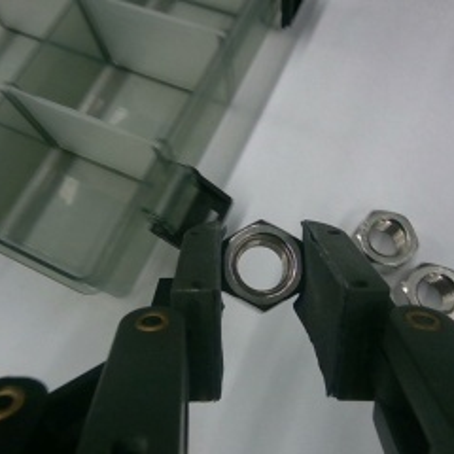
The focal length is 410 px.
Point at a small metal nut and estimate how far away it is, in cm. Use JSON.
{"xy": [386, 222], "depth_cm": 15.4}
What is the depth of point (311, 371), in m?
0.147
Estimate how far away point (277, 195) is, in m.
0.169
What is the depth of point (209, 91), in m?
0.148
